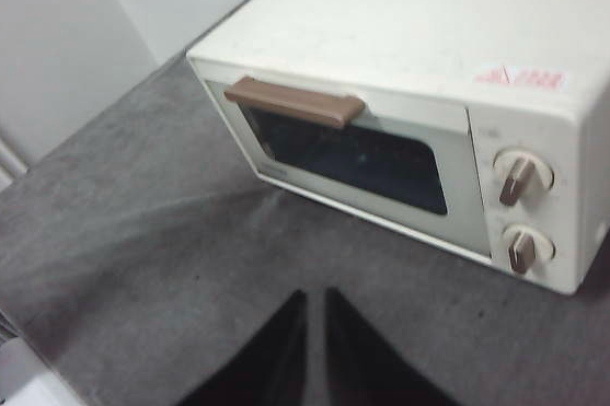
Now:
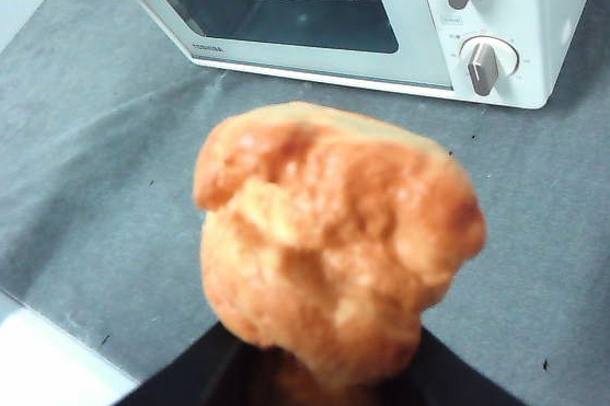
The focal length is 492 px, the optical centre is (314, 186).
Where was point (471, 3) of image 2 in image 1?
[518, 202]
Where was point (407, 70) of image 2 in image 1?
[452, 232]
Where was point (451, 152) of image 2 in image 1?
[482, 313]
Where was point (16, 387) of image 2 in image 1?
out of view
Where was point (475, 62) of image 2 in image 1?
[516, 248]
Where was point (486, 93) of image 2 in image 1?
[522, 272]
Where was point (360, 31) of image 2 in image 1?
[416, 192]
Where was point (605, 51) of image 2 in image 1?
out of view
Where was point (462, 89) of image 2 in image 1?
[501, 261]
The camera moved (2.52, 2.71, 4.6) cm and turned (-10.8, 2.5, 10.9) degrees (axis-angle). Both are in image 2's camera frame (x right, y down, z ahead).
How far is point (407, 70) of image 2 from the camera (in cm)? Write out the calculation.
Match in image 1: (452, 232)
Lens distortion: small
Corrected for the turn = (452, 232) rotated by (10.8, -2.5, -10.9) degrees = (427, 115)
Disparity in y = 115 - 70 = 45 px
Pixels from centre = 115 - 186 = -71 px
Depth = (focal length * move down - pixels from centre * move ahead) / disparity = (492 * 2.71 - (-71) * 4.6) / 45 = (1333.32 - (-326.6)) / 45 = 1659.92 / 45 = 36.9 cm
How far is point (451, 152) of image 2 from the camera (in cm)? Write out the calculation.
Match in image 1: (482, 313)
Lens distortion: small
Corrected for the turn = (482, 313) rotated by (10.8, -2.5, -10.9) degrees = (466, 187)
Disparity in y = 187 - 152 = 35 px
Pixels from centre = 187 - 186 = 1 px
Depth = (focal length * move down - pixels from centre * move ahead) / disparity = (492 * 2.71 - 1 * 4.6) / 35 = (1333.32 - 4.6) / 35 = 1328.72 / 35 = 38.0 cm
